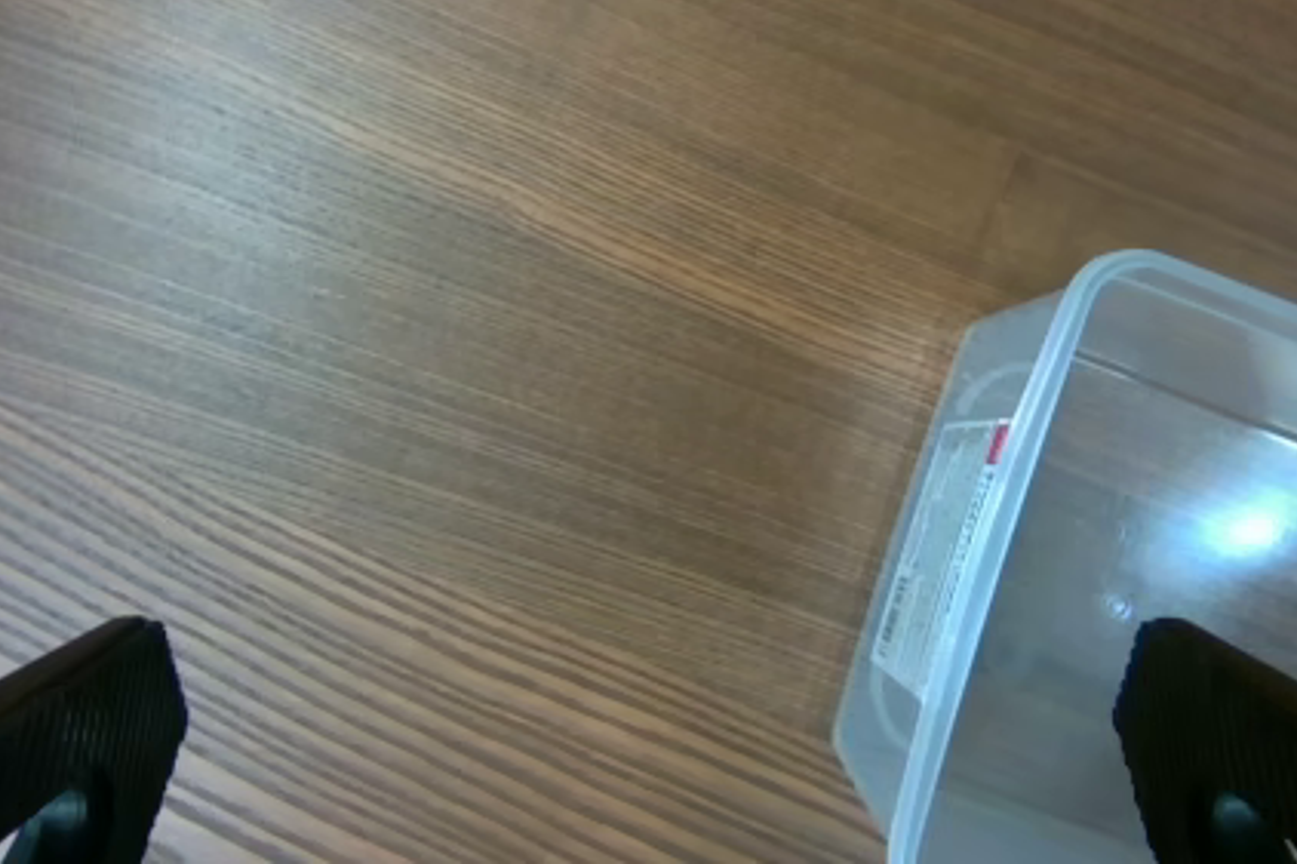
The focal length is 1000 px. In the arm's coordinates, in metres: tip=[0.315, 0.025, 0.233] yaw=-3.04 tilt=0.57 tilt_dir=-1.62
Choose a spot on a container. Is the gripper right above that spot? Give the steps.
Container: pixel (1206, 462)
Where the gripper would land: (587, 490)
Gap right in the picture: about 0.226 m
Gap up in the picture: about 0.011 m
Picture right, in the arm's axes = (cos(yaw), sin(yaw)) = (cos(-3.04), sin(-3.04)) = (-0.995, -0.101)
Picture up, in the arm's axes = (-sin(yaw), cos(yaw)) = (0.101, -0.995)
Move = gap right * picture right + gap up * picture up = 0.226 * (-0.995, -0.101) + 0.011 * (0.101, -0.995) = (-0.224, -0.034) m
Goal = tip + move = (0.315, 0.025) + (-0.224, -0.034) = (0.091, -0.009) m
Distance to move = sqrt((-0.224)^2 + (-0.034)^2) = 0.227 m
Lined up (within 0.02 m)? 0.227 >= 0.02, so no
